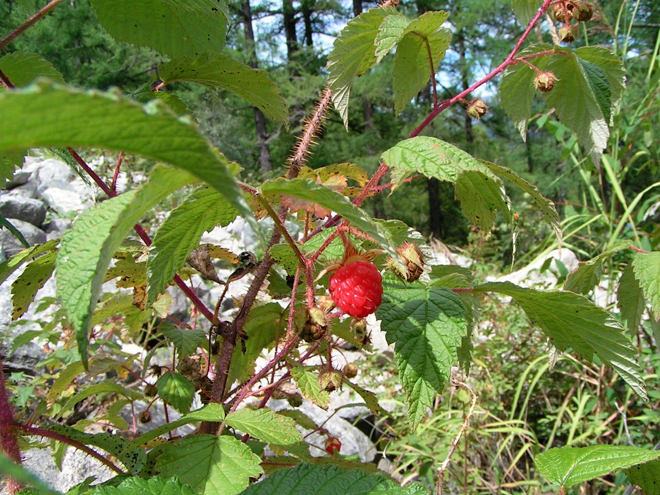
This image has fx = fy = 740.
shallower of the red plant stem @ (x=240, y=322) and the red ripe raspberry @ (x=357, y=288) = red ripe raspberry
gripper opening for the red plant stem @ (x=240, y=322) (cm) = 0.3
the red ripe raspberry @ (x=357, y=288) width across (cm) = 1.6
